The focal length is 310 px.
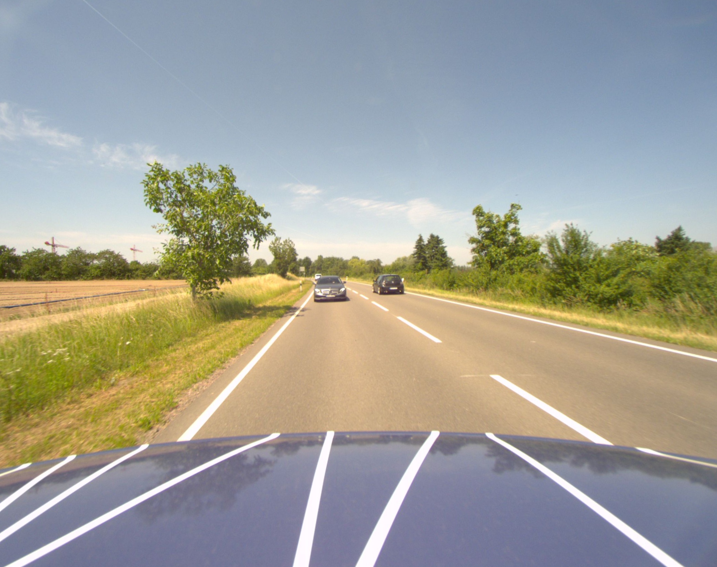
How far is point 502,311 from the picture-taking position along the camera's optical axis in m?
12.6

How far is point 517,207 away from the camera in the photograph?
67.2 ft

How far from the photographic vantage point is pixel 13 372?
4.20 metres

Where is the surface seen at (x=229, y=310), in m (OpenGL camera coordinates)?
(-5.46, -1.13, -12.58)

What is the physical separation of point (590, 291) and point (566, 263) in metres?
1.23

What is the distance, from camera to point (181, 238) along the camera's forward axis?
11100 mm

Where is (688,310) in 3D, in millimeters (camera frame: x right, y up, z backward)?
(8157, -668, -8556)

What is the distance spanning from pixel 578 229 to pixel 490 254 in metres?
7.55

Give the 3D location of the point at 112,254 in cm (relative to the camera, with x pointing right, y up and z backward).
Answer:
(-4803, 556, -5600)

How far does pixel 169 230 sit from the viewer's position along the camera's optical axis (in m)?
10.5

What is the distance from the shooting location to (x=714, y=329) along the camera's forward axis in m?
8.21

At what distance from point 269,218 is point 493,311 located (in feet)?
30.5

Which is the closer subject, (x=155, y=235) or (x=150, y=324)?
(x=150, y=324)

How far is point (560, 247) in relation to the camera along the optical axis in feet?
40.9

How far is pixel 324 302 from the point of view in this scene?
17.8 m

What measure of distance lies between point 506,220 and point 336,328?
15739 millimetres

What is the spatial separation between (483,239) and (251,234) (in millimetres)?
15452

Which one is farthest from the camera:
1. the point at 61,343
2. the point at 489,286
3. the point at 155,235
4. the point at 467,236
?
the point at 467,236

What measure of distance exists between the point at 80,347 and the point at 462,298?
1626cm

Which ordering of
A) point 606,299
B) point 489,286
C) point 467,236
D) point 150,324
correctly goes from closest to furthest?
point 150,324 → point 606,299 → point 489,286 → point 467,236

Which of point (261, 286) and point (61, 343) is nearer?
point (61, 343)

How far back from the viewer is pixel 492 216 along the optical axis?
68.7 ft

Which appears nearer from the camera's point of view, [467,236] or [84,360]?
[84,360]
